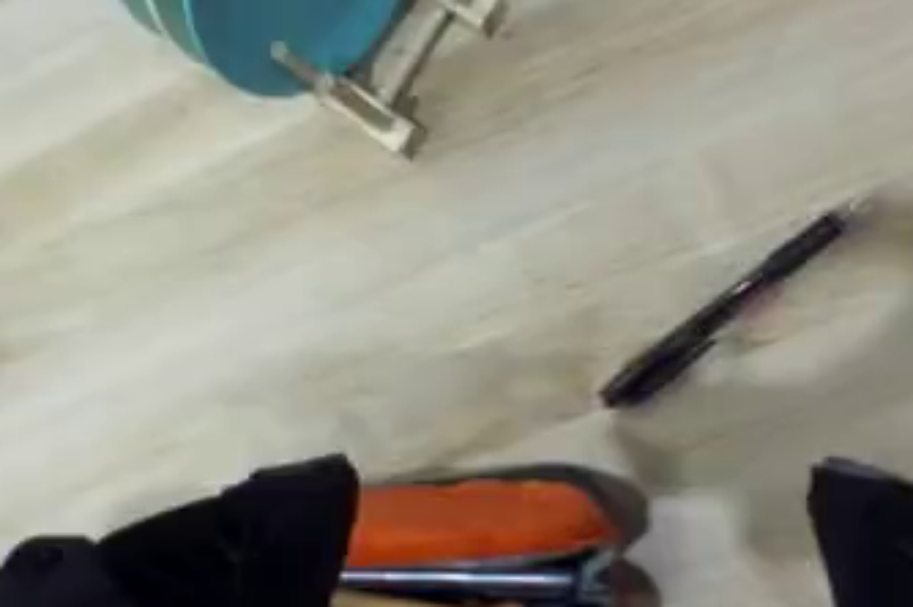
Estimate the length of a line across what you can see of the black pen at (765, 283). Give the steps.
Physical size ≈ 14.3 cm
Edges: (607, 406), (873, 201)
Apparent size = √((873 - 607)² + (406 - 201)²) = 336 px
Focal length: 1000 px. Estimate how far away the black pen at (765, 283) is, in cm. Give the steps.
Distance = focal length × physical size / apparent size = 1000 × 14.3 / 336 = 42.6 cm
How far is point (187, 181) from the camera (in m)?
0.497
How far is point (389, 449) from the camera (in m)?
0.473
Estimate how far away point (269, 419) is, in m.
0.487
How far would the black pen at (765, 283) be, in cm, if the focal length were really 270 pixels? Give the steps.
Distance = focal length × physical size / apparent size = 270 × 14.3 / 336 = 11.5 cm
